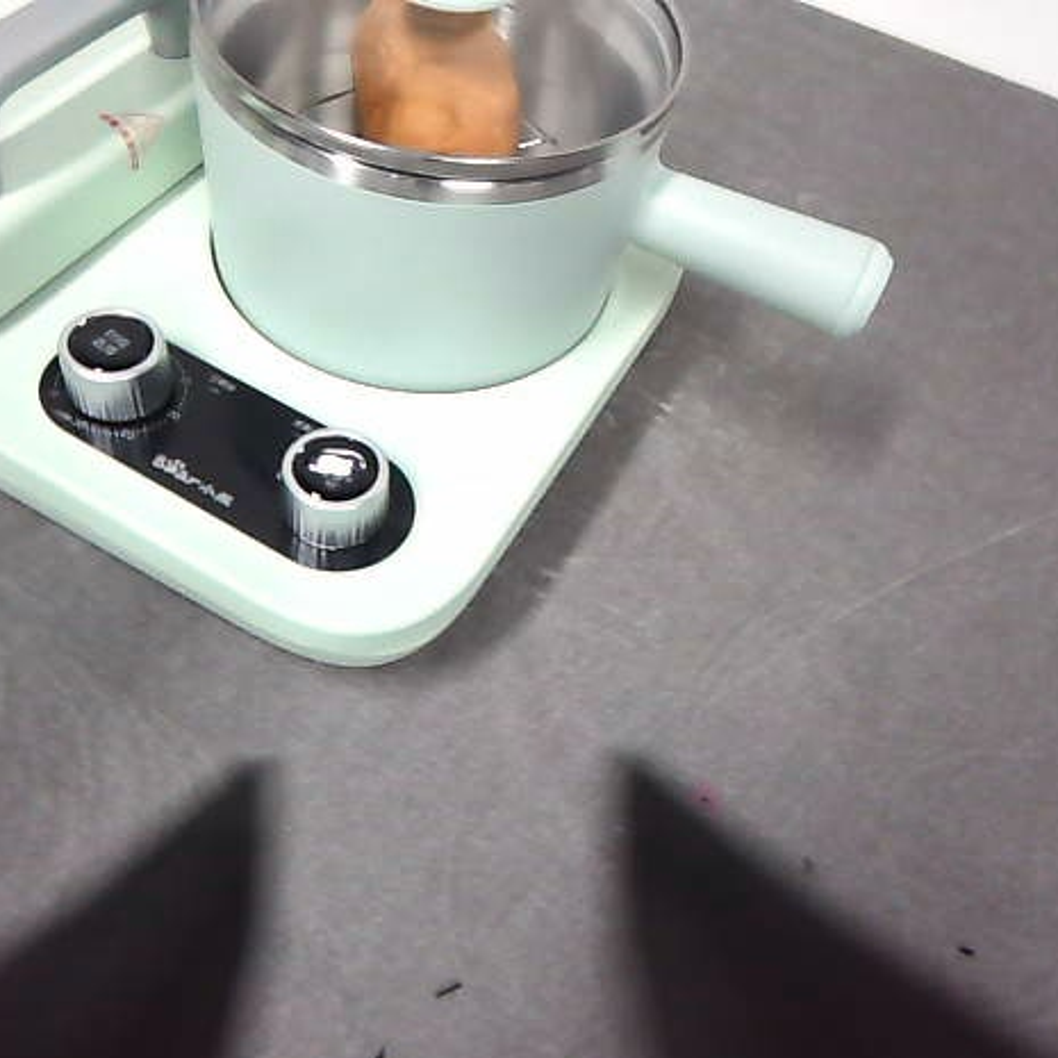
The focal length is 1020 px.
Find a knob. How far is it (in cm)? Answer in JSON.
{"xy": [335, 472], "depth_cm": 31.3}
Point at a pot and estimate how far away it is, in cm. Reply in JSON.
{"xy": [410, 271], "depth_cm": 31.5}
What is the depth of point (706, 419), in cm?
44.4
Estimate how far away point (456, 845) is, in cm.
32.6
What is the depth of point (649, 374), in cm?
45.6
